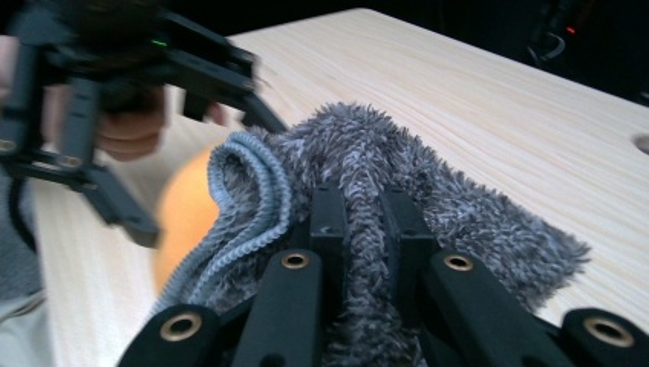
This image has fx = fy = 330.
Prompt: Compute the depth of the spot at pixel 92,253 in camera coordinates.
Response: 23.9 centimetres

Prompt: Is the spot at pixel 424,35 out past 30 centimetres from the camera?
Response: Yes

Prompt: Range to the spot at pixel 313,349?
Response: 4.8 centimetres

